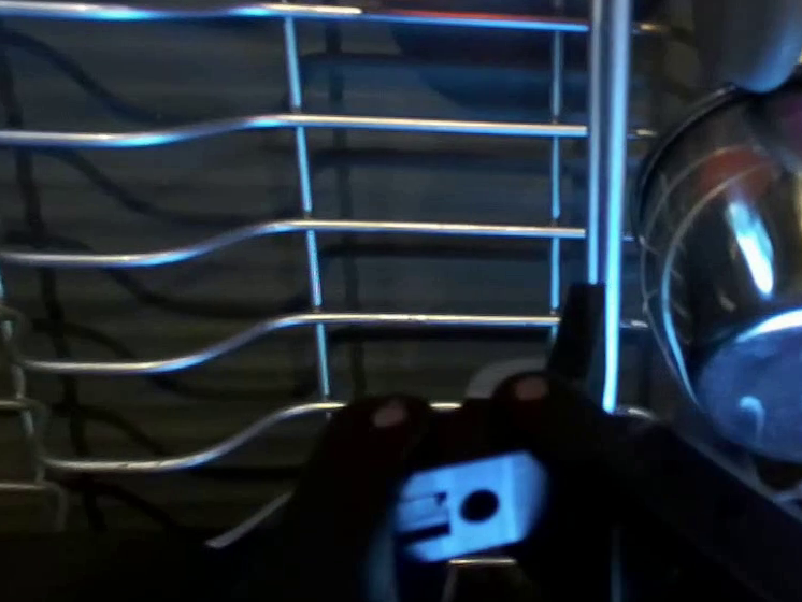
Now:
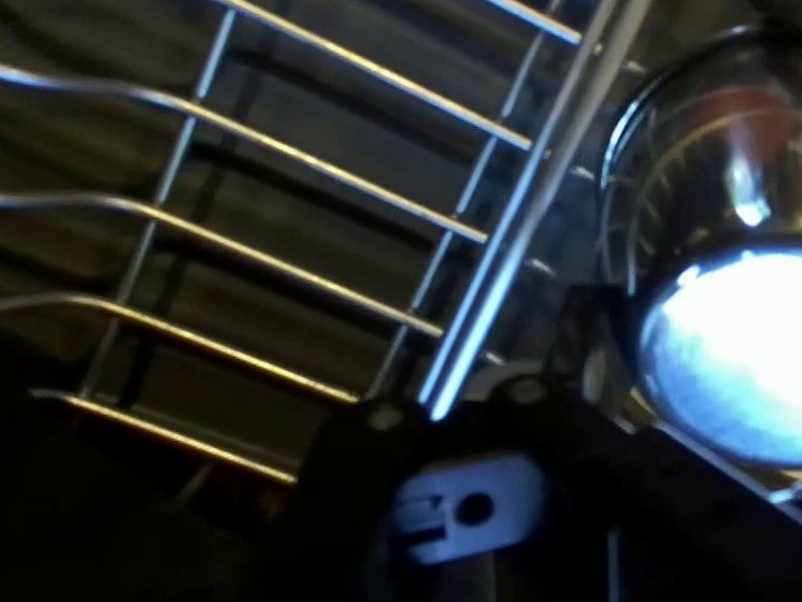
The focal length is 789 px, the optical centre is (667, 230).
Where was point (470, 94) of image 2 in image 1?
[521, 201]
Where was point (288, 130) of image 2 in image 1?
[394, 292]
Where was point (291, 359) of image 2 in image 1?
hidden
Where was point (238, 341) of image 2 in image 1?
hidden
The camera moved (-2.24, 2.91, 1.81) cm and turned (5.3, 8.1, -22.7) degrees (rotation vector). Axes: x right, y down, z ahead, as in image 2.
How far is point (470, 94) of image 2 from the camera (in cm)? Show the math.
Same point in image 1: (521, 201)
Lens distortion: small
Corrected for the turn = (521, 201) rotated by (-5.3, -8.1, 22.7) degrees = (414, 194)
Disparity in y = 194 − 94 = 100 px
Pixels from centre = 194 − 230 = -36 px
Depth = (focal length × move down − pixels from centre × move ahead) / disparity = (789 × 2.91 − (-36) × 1.81) / 100 = (2295.99 − (-65.16)) / 100 = 2361.15 / 100 = 23.6 cm
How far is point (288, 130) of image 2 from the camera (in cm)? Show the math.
Same point in image 1: (394, 292)
Lens distortion: small
Corrected for the turn = (394, 292) rotated by (-5.3, -8.1, 22.7) degrees = (245, 229)
Disparity in y = 229 − 130 = 99 px
Pixels from centre = 229 − 230 = -1 px
Depth = (focal length × move down − pixels from centre × move ahead) / disparity = (789 × 2.91 − (-1) × 1.81) / 99 = (2295.99 − (-1.81)) / 99 = 2297.8 / 99 = 23.2 cm
